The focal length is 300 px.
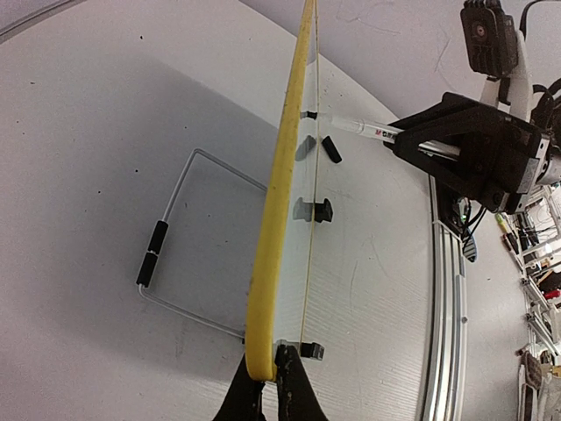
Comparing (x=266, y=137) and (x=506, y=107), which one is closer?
(x=506, y=107)

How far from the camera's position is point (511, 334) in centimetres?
49.8

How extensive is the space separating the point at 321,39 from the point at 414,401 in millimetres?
689

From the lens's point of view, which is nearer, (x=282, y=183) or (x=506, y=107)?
(x=282, y=183)

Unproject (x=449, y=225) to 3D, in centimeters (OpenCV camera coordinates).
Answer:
(34.1, 4.0, 50.9)

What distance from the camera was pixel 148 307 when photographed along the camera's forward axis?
0.213 m

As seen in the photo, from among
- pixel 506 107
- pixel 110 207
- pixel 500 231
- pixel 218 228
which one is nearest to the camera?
pixel 506 107

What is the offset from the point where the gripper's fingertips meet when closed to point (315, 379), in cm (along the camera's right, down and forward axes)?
(4.0, 11.5, 15.8)

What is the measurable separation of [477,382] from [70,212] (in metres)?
0.616

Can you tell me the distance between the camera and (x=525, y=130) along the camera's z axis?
0.478 ft

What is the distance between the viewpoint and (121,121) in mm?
273

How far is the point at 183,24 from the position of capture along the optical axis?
400 mm

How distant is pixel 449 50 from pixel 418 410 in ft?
2.173

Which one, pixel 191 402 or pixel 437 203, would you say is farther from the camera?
pixel 437 203

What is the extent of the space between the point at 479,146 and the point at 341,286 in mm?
211

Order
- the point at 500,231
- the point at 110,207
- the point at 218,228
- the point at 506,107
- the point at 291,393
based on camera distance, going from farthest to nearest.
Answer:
1. the point at 500,231
2. the point at 218,228
3. the point at 110,207
4. the point at 506,107
5. the point at 291,393

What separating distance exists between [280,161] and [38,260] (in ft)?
0.717

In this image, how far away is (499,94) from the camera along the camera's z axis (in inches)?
6.72

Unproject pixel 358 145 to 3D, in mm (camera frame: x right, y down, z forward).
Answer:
(140, -99, 474)

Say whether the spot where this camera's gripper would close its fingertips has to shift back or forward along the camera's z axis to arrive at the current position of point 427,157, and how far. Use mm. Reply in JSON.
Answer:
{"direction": "forward", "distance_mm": 76}

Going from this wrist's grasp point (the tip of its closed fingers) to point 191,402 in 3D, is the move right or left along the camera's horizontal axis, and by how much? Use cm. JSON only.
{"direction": "left", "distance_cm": 6.4}

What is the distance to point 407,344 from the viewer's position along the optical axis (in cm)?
33.2

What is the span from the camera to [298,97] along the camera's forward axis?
94mm

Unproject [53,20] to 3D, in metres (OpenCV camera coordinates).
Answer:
(-0.306, -0.257, 0.281)

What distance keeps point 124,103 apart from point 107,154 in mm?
71

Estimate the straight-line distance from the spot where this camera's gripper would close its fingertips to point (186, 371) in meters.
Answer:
0.152

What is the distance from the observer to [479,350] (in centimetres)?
40.0
